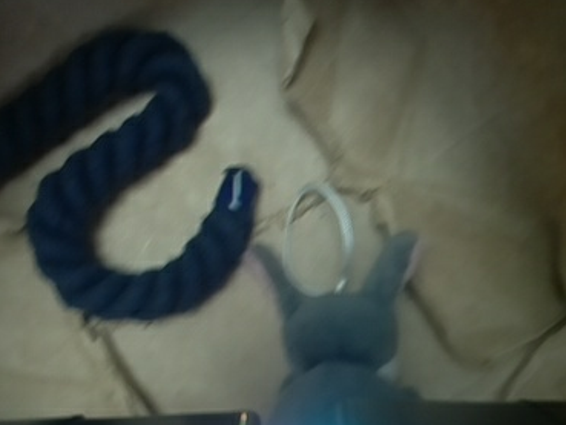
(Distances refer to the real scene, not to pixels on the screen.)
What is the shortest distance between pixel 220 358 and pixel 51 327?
0.06 meters

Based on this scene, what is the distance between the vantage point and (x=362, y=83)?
17.6cm

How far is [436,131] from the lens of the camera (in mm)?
179

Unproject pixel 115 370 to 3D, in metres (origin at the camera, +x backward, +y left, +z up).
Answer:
(-0.170, 0.058, -0.054)

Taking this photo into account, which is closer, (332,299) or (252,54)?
(332,299)

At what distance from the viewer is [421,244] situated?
0.574 feet

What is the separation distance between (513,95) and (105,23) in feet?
0.45

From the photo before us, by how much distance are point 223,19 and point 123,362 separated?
0.12 metres

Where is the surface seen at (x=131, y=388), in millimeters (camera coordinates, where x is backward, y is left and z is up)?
(-171, 53, -61)

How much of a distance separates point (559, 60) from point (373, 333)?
0.326ft

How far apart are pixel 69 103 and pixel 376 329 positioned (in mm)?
119

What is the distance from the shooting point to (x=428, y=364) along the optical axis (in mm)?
174

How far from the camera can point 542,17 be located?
151 millimetres

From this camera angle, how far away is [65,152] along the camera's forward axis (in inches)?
6.76

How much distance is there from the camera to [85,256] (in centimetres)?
15.9

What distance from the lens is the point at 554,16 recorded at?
0.481 ft

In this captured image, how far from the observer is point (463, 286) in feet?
0.57

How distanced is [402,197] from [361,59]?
4.9 centimetres

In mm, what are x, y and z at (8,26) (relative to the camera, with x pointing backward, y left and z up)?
(-153, 83, 56)
